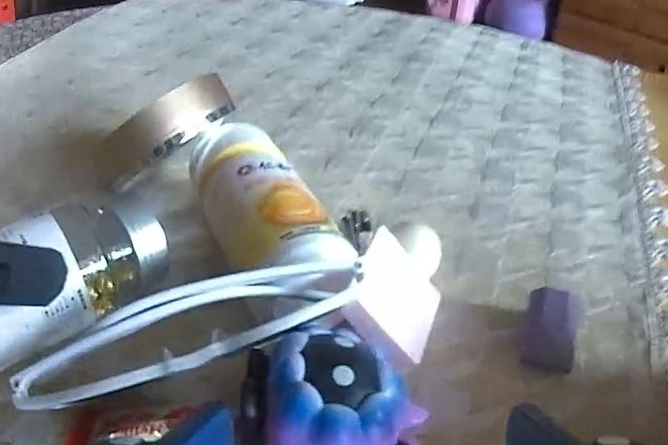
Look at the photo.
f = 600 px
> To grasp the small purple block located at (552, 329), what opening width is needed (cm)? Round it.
about 2 cm
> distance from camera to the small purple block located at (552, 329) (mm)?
about 238 mm
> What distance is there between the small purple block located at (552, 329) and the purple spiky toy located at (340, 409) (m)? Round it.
about 0.11 m
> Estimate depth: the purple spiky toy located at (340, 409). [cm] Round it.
about 16 cm
